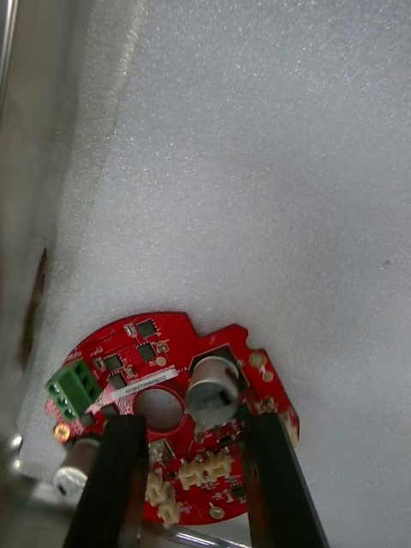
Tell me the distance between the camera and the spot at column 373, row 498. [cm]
14.6 centimetres
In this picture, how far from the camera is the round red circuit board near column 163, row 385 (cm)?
12.1 centimetres
